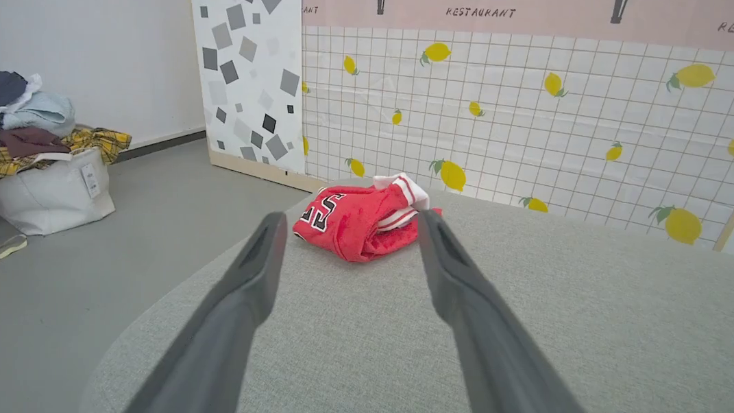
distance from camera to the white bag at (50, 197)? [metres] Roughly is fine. 0.99 m
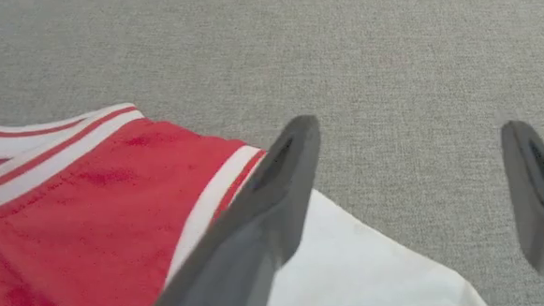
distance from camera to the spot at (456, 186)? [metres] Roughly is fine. 0.21 m
